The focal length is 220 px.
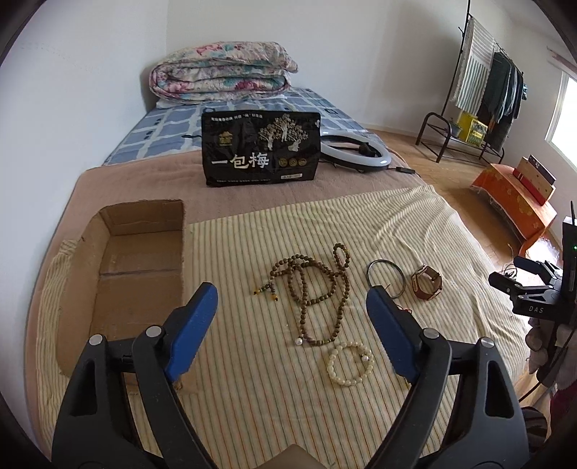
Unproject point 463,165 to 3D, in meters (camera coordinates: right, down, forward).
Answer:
(1.785, -0.633, 1.695)

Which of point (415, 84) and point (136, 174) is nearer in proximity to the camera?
point (136, 174)

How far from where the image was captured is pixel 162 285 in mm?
257

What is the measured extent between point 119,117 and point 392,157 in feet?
3.266

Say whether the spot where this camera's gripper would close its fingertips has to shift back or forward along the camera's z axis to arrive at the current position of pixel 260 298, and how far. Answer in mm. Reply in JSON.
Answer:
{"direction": "forward", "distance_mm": 142}

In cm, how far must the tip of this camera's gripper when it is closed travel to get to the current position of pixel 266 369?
15.0

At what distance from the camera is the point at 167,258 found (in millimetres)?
288

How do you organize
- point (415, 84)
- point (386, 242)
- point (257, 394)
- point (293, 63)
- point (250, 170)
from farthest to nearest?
point (415, 84) > point (293, 63) > point (250, 170) > point (386, 242) > point (257, 394)

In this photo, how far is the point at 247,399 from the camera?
0.183m

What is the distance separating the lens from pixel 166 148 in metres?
0.554

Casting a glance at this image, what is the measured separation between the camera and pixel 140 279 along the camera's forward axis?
10.03 inches

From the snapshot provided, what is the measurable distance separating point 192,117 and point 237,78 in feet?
1.158

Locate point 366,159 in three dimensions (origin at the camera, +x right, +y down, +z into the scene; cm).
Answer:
(18.9, -16.8, 51.0)

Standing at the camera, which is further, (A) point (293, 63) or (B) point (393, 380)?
(A) point (293, 63)

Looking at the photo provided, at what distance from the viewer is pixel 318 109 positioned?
981mm

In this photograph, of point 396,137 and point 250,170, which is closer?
point 250,170

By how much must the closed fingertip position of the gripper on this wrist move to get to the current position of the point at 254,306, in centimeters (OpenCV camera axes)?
(-4.4, 6.3, 13.4)

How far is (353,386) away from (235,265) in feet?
0.735

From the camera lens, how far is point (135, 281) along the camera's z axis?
0.823ft

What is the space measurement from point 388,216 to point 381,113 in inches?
69.39

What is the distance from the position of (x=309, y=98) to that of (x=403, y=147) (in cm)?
97.2

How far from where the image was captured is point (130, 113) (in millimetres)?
676

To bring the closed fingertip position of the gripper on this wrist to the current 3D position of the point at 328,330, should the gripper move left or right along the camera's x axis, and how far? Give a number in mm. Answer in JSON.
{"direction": "right", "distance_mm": 49}

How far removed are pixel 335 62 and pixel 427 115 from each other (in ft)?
3.044

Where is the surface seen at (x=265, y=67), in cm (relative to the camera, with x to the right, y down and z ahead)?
(-11.7, -78.4, 88.0)

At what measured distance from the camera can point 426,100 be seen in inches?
63.76

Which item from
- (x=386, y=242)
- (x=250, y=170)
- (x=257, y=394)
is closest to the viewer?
(x=257, y=394)
